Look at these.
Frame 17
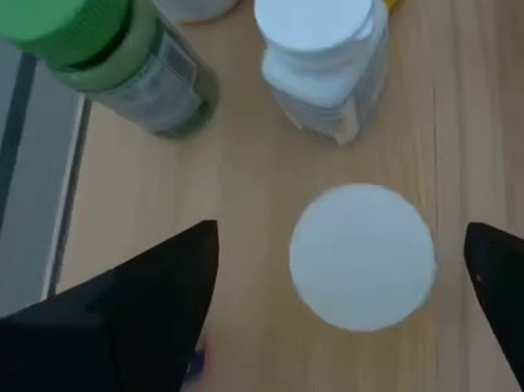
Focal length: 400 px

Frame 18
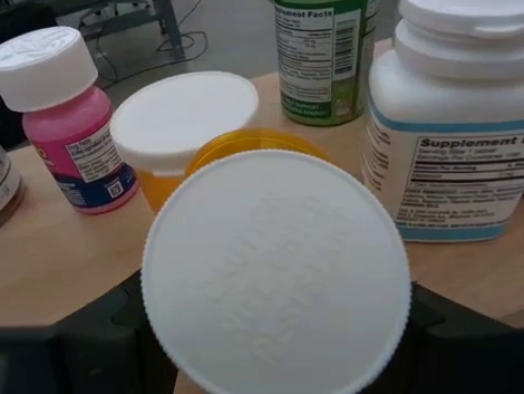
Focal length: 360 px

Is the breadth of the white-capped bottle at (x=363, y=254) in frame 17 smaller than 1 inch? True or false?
False
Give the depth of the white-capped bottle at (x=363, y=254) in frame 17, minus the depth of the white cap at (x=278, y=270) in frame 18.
2.5 inches
